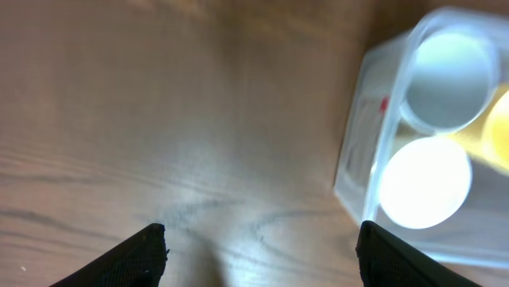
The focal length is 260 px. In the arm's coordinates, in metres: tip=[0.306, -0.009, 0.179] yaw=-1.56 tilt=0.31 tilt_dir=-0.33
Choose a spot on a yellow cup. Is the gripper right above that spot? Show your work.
Yellow cup: at (483, 138)
Where the gripper would land: (237, 146)
Error right in the image ≈ 0.204 m
Error up in the image ≈ 0.020 m
Image right, in the arm's axes = (cos(yaw), sin(yaw)) = (cos(-1.56), sin(-1.56)) = (0.011, -1.000)
Image up, in the arm's axes = (-sin(yaw), cos(yaw)) = (1.000, 0.011)
Move = error right * image right + error up * image up = 0.204 * (0.011, -1.000) + 0.020 * (1.000, 0.011) = (0.022, -0.204) m
Goal = tip + move = (0.306, -0.009) + (0.022, -0.204) = (0.328, -0.213) m
Length of the move = sqrt(0.022^2 + (-0.204)^2) = 0.205 m
Lined up (within 0.02 m)? 0.205 >= 0.02, so no
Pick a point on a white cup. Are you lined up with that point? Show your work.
White cup: at (455, 68)
Where the gripper would land: (237, 146)
Error right in the image ≈ 0.190 m
Error up in the image ≈ 0.078 m
Image right, in the arm's axes = (cos(yaw), sin(yaw)) = (cos(-1.56), sin(-1.56)) = (0.011, -1.000)
Image up, in the arm's axes = (-sin(yaw), cos(yaw)) = (1.000, 0.011)
Move = error right * image right + error up * image up = 0.190 * (0.011, -1.000) + 0.078 * (1.000, 0.011) = (0.080, -0.189) m
Goal = tip + move = (0.306, -0.009) + (0.080, -0.189) = (0.386, -0.198) m
Length of the move = sqrt(0.080^2 + (-0.189)^2) = 0.205 m
Lined up (within 0.02 m)? 0.205 >= 0.02, so no
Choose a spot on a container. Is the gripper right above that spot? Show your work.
Container: at (465, 240)
Where the gripper would land: (237, 146)
Error right in the image ≈ 0.296 m
Error up in the image ≈ -0.127 m
Image right, in the arm's axes = (cos(yaw), sin(yaw)) = (cos(-1.56), sin(-1.56)) = (0.011, -1.000)
Image up, in the arm's axes = (-sin(yaw), cos(yaw)) = (1.000, 0.011)
Move = error right * image right + error up * image up = 0.296 * (0.011, -1.000) + (-0.127) * (1.000, 0.011) = (-0.124, -0.297) m
Goal = tip + move = (0.306, -0.009) + (-0.124, -0.297) = (0.182, -0.306) m
Length of the move = sqrt((-0.124)^2 + (-0.297)^2) = 0.322 m
Lined up (within 0.02 m)? 0.322 >= 0.02, so no
